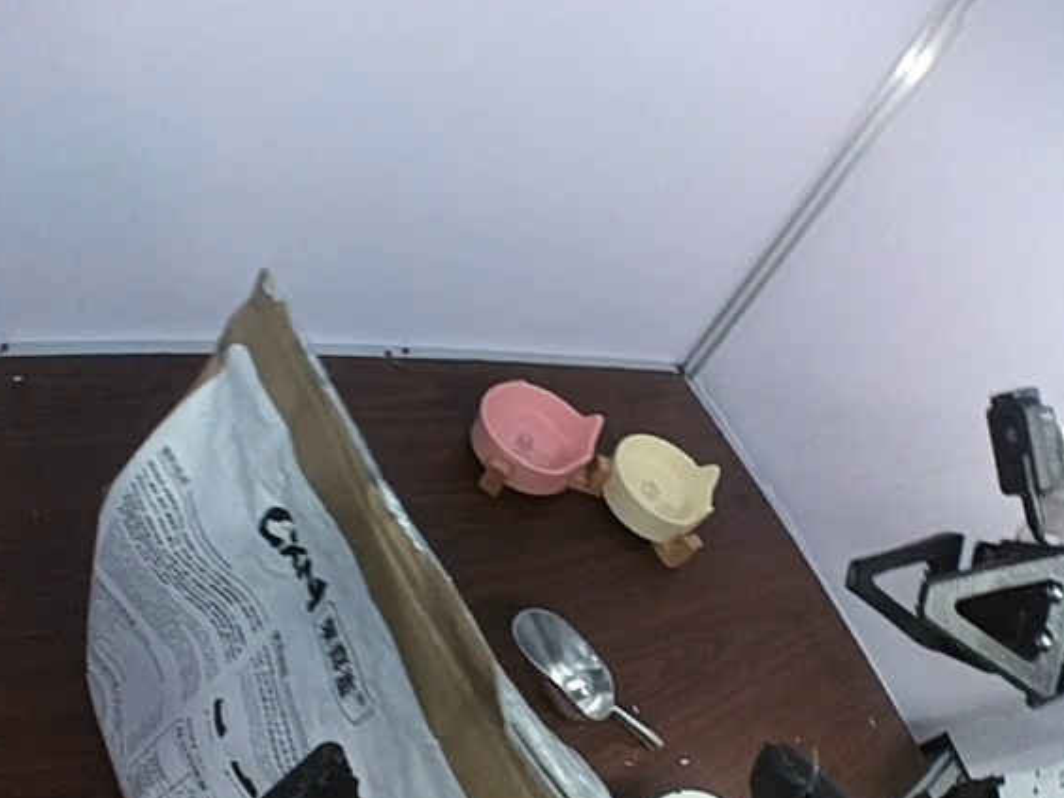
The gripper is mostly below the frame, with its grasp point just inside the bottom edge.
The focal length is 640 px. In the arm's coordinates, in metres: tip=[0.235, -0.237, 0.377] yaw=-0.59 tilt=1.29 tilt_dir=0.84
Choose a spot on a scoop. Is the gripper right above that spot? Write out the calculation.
Scoop: pixel (553, 646)
Where the gripper would land: below the image
Error right in the image ≈ 0.150 m
Error up in the image ≈ 0.226 m
Image right, in the arm's axes = (cos(yaw), sin(yaw)) = (cos(-0.59), sin(-0.59)) = (0.831, -0.556)
Image up, in the arm's axes = (-sin(yaw), cos(yaw)) = (0.556, 0.831)
Move = error right · image right + error up · image up = 0.150 · (0.831, -0.556) + 0.226 · (0.556, 0.831) = (0.250, 0.104) m
Target = tip + move = (0.235, -0.237) + (0.250, 0.104) = (0.485, -0.133) m
Distance to move = √(0.250² + 0.104²) = 0.271 m
Lined up (within 0.02 m)? 0.271 ≥ 0.02, so no
